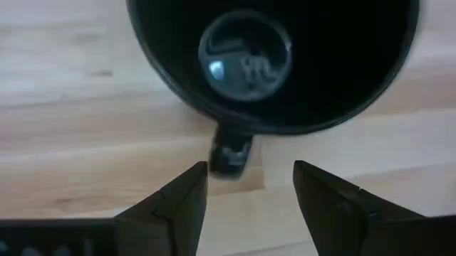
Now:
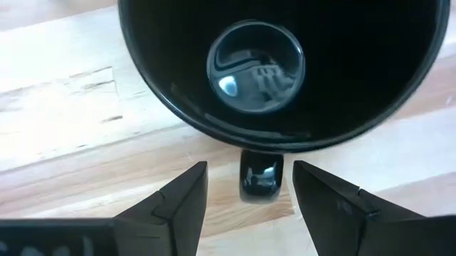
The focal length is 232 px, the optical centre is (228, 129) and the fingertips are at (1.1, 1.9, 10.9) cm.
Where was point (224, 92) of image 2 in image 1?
[211, 75]
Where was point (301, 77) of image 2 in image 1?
[286, 73]
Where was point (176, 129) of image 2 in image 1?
[159, 95]
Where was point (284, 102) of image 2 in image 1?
[266, 94]
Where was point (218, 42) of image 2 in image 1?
[212, 26]
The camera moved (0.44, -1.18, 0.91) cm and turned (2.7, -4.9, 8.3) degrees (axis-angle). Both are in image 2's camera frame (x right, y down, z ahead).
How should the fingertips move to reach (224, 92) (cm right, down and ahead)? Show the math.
Match in image 1: (211, 75)
Lens distortion: small
Corrected for the turn = (211, 75) rotated by (-2.7, 4.9, -8.3) degrees = (224, 88)
Parallax in y = 88 - 92 = -4 px, too small to triangulate
Depth ≈ 15.1 cm
Right of the camera = (x - centre x) · depth / focal length = (224 - 228) · 15.1 / 232 = -0.3 cm
Down from the camera = (y - centre y) · depth / focal length = (92 - 129) · 15.1 / 232 = -2.4 cm
Offset = (right, down, depth) - fingertips = (-0.3, -2.4, 15.1) - (1.1, 1.9, 10.9) = (-1.4, -4.3, 4.2) cm
Would the fingertips close on that exact spot? no
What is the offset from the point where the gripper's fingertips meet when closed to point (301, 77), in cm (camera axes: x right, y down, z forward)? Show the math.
Match in image 1: (286, 73)
Lens distortion: small
Corrected for the turn = (286, 73) rotated by (-2.7, 4.9, -8.3) degrees = (299, 74)
Parallax in y = 74 - 77 = -3 px, too small to triangulate
Depth ≈ 14.9 cm
Right of the camera = (x - centre x) · depth / focal length = (301 - 228) · 14.9 / 232 = 4.7 cm
Down from the camera = (y - centre y) · depth / focal length = (77 - 129) · 14.9 / 232 = -3.3 cm
Offset = (right, down, depth) - fingertips = (4.7, -3.3, 14.9) - (1.1, 1.9, 10.9) = (3.6, -5.2, 4.0) cm
Would the fingertips close on that exact spot? no
